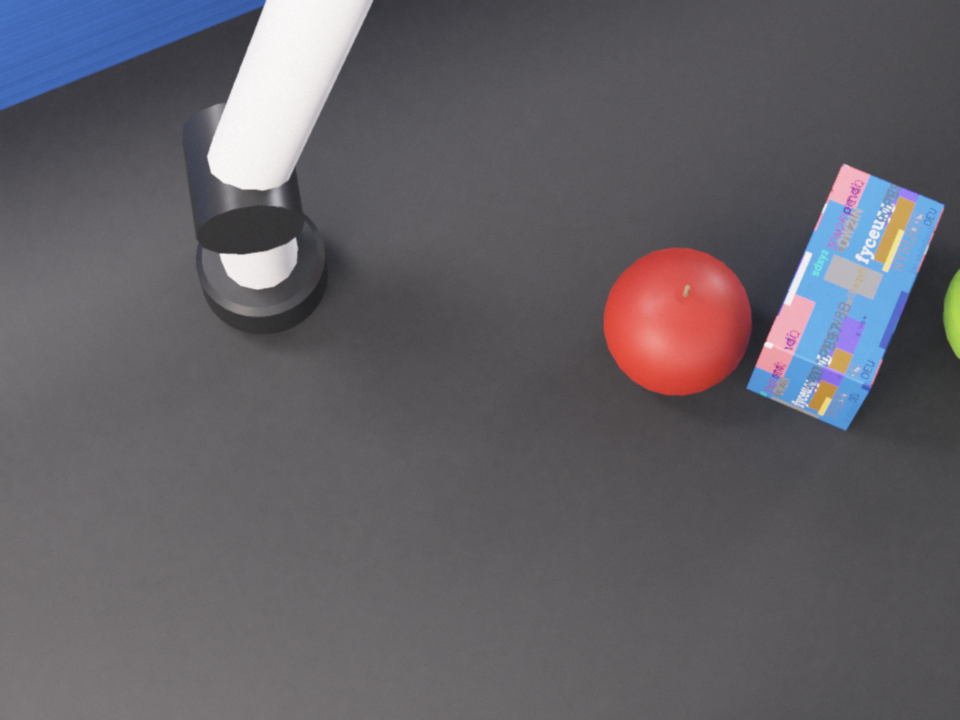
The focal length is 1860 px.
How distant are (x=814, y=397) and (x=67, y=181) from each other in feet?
1.532

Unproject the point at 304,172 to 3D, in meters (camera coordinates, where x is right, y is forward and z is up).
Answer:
(-0.107, 1.142, 0.115)

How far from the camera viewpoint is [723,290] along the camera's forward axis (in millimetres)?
1037

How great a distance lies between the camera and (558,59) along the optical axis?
1.173 meters

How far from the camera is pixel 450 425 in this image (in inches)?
42.63

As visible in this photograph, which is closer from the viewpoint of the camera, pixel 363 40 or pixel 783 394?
pixel 783 394

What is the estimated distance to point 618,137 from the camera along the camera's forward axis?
1.153m

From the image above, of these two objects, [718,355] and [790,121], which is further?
[790,121]

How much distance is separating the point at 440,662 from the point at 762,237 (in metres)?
0.325

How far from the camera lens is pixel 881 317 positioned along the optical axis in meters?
1.033

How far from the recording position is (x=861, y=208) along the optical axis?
1.058 metres

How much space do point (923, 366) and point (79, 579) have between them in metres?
0.504

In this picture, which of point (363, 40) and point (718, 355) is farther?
point (363, 40)

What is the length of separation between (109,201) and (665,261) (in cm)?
34.3

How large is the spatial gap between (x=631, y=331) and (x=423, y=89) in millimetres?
232

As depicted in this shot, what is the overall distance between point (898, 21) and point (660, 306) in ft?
0.968

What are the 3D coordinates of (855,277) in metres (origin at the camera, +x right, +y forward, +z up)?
(0.210, 1.042, 0.046)

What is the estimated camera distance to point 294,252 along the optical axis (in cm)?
106.8

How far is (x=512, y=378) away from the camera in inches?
43.07

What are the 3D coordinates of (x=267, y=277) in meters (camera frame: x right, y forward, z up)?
(-0.121, 1.062, 0.047)

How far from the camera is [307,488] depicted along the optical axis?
1067mm
